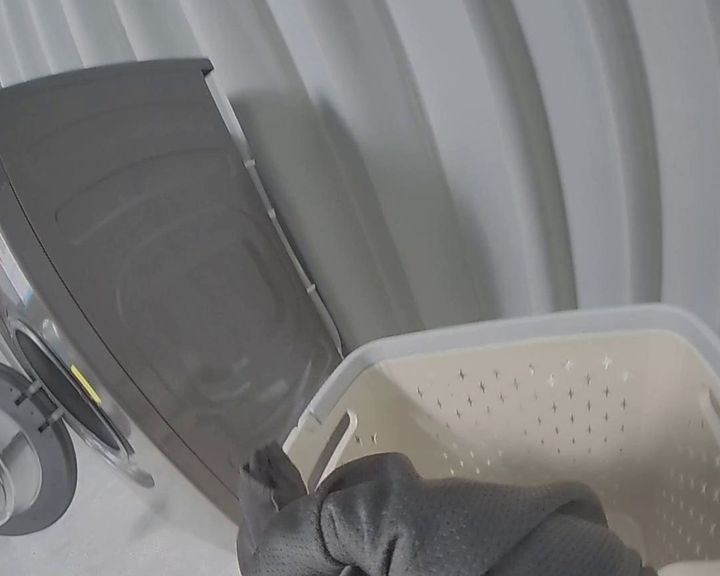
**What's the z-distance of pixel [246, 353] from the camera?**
Around 52.3 centimetres.

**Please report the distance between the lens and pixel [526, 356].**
Depth: 34.3 centimetres.

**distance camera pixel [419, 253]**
About 71.5 centimetres.

